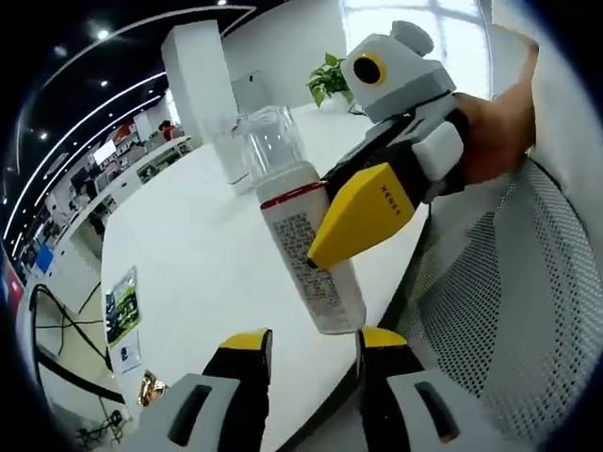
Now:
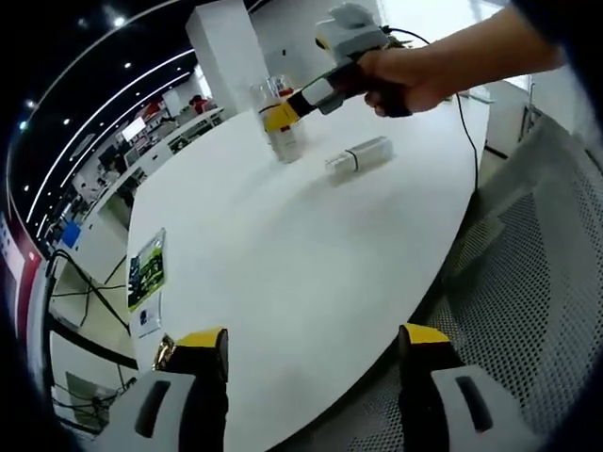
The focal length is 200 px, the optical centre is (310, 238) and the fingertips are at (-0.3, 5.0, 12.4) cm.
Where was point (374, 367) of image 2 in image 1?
[343, 382]
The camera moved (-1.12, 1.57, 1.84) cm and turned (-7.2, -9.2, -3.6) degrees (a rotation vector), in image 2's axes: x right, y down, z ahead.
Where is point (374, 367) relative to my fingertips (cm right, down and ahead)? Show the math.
In image 1: (343, 382)
Lens distortion: too large to triangulate
Depth ≈ 13.0 cm
Right of the camera ≈ 5.1 cm
Down from the camera ≈ 10.4 cm
Offset = (right, down, depth) - fingertips = (5.1, 10.4, 13.0) - (-0.3, 5.0, 12.4) = (5.4, 5.4, 0.6) cm
Would closing now pinch that exact spot? no
